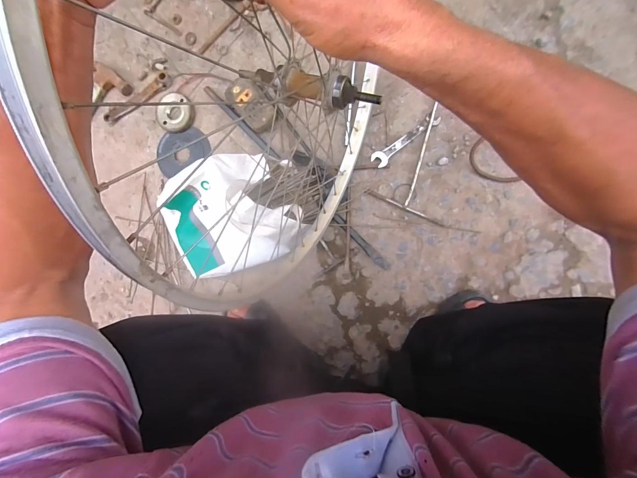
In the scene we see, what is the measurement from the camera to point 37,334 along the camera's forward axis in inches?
7.84

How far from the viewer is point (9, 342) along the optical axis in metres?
0.191

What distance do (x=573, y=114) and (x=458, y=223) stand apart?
461 millimetres

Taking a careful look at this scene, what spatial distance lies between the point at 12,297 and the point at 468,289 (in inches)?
26.50

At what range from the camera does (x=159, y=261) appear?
698mm

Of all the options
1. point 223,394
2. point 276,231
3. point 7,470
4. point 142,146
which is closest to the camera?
point 7,470

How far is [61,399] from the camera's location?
7.20 inches

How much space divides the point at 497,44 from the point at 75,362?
0.334m

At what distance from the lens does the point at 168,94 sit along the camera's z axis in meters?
0.666

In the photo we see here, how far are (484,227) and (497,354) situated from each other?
359 millimetres

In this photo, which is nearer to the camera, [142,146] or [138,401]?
[138,401]

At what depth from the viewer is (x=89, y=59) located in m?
0.209

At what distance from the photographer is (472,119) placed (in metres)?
0.201

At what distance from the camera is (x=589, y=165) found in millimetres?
184

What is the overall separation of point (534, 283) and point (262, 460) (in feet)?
2.008

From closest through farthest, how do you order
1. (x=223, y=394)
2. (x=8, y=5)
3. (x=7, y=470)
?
(x=8, y=5) < (x=7, y=470) < (x=223, y=394)

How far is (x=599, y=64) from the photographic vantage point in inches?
21.87

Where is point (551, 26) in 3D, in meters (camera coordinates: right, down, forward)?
(0.450, -0.409, 0.564)

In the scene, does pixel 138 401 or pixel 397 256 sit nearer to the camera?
pixel 138 401

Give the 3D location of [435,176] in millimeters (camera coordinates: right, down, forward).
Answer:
(245, -130, 607)

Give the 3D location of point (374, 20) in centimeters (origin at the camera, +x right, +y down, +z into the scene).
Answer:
(3.2, -12.3, 16.5)

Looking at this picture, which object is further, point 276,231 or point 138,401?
point 276,231

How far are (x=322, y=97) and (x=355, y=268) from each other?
401 mm
